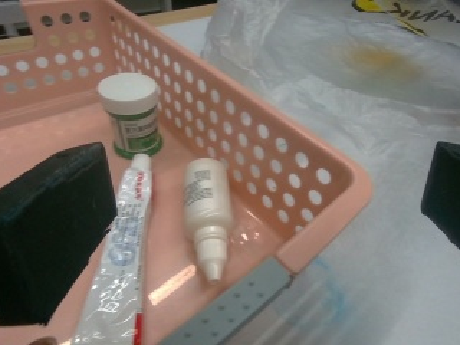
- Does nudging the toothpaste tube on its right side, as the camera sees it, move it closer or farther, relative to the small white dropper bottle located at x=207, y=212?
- farther
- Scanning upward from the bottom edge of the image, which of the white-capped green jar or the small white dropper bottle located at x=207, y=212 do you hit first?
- the small white dropper bottle
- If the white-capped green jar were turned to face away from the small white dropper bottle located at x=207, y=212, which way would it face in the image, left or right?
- left
